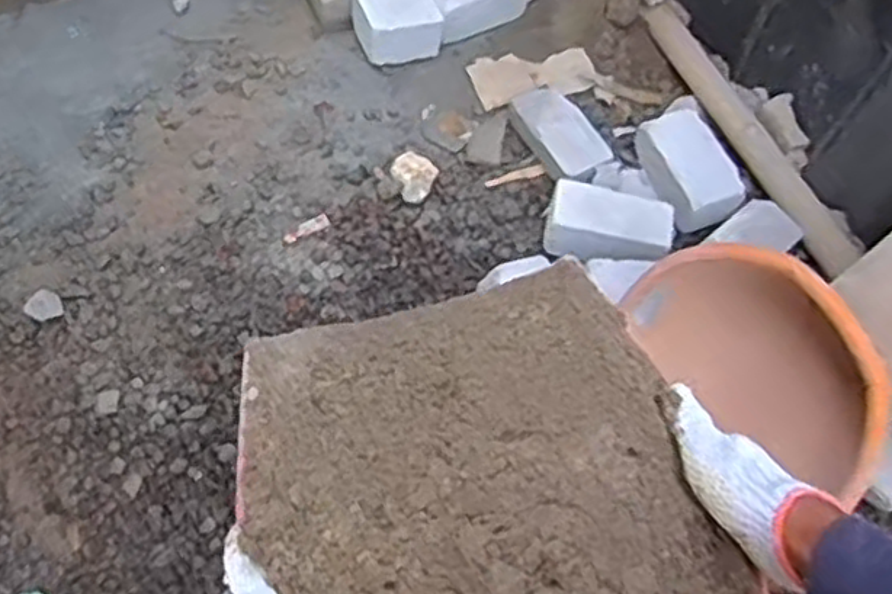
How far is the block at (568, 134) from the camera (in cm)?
168.2
